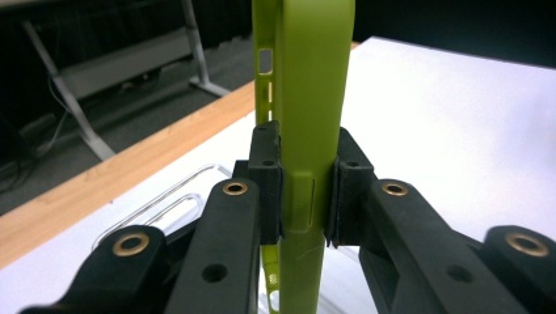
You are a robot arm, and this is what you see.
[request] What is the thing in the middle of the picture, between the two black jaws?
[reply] A green, plastic-looking object with cutouts
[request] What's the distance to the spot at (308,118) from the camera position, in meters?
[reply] 0.078 m.
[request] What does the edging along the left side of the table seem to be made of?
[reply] It seems to be made of light-coloured wood.
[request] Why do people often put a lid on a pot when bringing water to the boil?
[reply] The lid keeps heat in, so the water boils sooner.
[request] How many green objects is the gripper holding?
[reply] Just one
